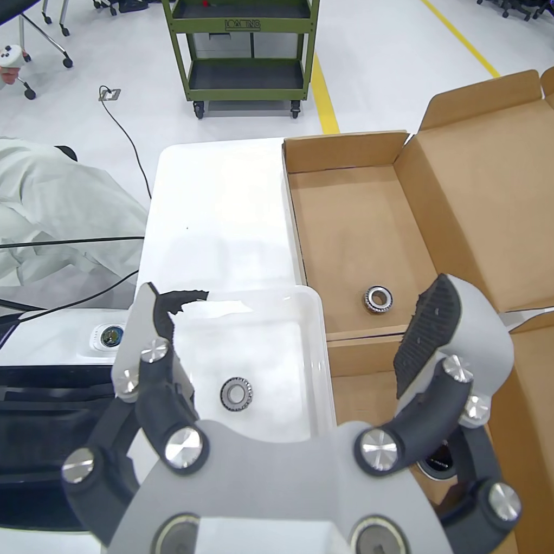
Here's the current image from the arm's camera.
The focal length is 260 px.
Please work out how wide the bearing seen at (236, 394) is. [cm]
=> about 3.9 cm
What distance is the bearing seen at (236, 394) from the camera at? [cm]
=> about 30.0 cm
